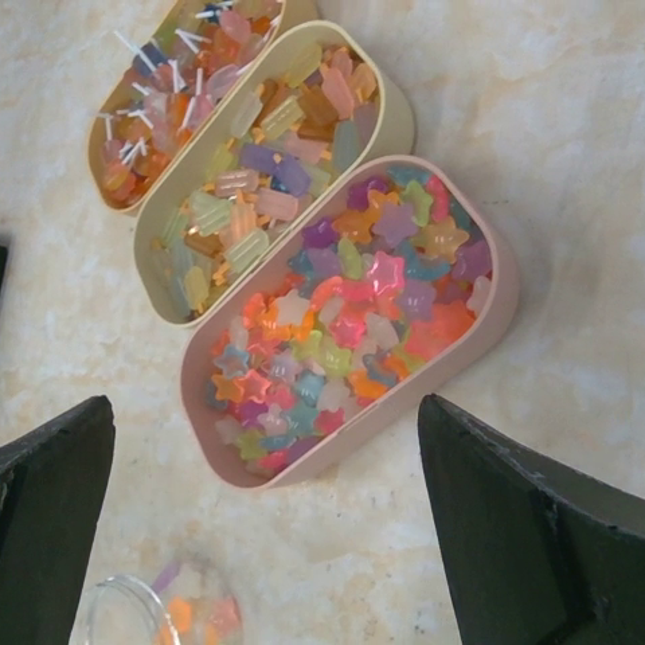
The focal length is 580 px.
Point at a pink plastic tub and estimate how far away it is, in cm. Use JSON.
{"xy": [468, 348], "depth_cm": 24.7}
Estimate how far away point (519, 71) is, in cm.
28.2
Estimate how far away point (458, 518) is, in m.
0.117
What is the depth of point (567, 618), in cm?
7.4
